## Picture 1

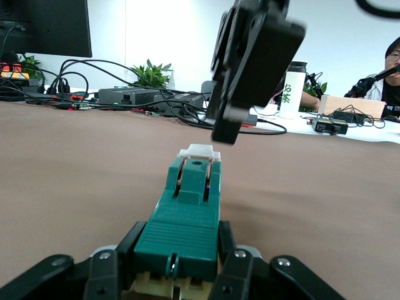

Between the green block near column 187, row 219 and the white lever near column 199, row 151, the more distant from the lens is the white lever.
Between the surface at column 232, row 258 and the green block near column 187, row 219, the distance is 4.2 centimeters.
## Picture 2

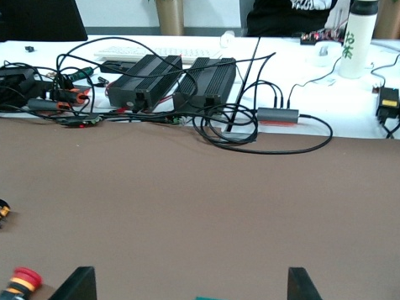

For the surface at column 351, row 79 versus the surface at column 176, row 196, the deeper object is the surface at column 351, row 79.
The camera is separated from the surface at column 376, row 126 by 71.9 centimeters.
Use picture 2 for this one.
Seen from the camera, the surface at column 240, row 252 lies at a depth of 46.5 centimeters.
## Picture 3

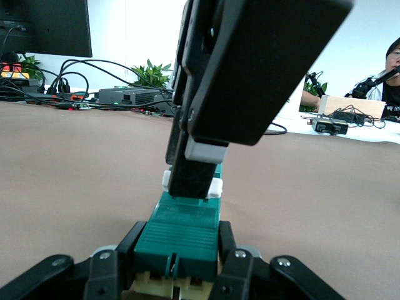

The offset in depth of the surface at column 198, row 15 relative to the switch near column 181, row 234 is -2.2 centimeters.
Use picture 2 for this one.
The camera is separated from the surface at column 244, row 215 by 52.3 centimeters.
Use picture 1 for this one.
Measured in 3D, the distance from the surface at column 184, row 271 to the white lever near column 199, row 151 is 12.0 centimeters.
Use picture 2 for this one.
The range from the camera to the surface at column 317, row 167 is 60.5 centimeters.
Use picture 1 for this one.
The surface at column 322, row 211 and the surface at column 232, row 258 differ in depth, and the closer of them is the surface at column 232, row 258.
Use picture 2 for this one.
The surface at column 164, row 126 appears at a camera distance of 77.0 centimeters.
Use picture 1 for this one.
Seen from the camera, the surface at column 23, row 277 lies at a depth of 9.9 centimeters.
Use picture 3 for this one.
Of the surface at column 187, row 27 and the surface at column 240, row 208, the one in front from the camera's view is the surface at column 187, row 27.
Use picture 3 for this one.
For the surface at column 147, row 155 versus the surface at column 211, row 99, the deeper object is the surface at column 147, row 155.
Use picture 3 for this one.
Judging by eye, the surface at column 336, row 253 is 18.1 centimeters from the camera.
